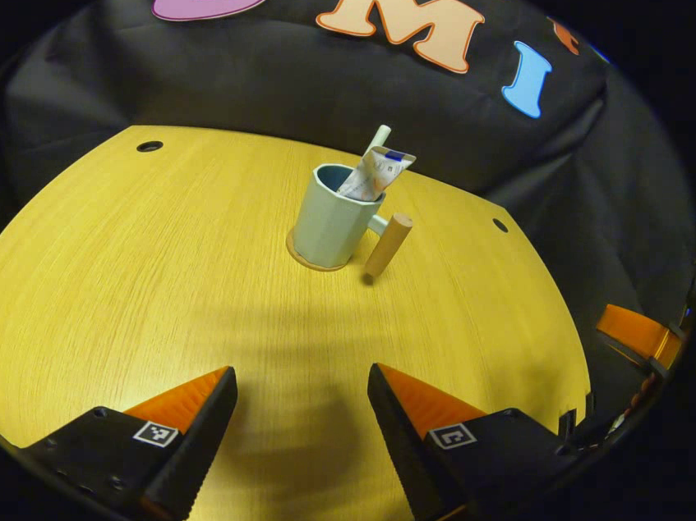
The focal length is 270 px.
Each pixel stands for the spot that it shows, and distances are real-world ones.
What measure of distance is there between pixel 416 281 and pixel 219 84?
54.7cm

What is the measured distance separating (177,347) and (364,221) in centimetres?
20.9

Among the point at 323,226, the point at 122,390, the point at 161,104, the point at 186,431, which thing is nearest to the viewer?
the point at 186,431

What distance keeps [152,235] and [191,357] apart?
162 millimetres

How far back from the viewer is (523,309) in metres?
0.388

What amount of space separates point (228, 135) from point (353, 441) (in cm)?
60.9

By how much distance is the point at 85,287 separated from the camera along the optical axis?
15.3cm

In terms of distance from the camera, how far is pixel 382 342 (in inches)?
9.71

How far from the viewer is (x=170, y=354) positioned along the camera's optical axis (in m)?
0.159

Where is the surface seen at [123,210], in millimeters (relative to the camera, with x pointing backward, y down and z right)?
(-232, -74, -273)

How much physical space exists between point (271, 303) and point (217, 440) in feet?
0.514

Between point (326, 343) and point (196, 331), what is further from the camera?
point (326, 343)

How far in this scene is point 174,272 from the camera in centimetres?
21.1

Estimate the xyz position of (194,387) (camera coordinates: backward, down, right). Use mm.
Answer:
(-101, 74, -74)

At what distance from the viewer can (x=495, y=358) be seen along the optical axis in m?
0.286

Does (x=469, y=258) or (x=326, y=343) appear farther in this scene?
(x=469, y=258)

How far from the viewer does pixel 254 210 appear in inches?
12.34

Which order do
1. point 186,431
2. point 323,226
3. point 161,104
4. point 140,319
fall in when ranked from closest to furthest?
point 186,431 < point 140,319 < point 323,226 < point 161,104

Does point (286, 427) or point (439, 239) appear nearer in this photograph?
point (286, 427)

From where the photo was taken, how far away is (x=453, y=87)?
430 mm

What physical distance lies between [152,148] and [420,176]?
0.592 meters

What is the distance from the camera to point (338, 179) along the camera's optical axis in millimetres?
264

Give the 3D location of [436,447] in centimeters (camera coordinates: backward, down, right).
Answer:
(-6.4, 7.1, 3.4)
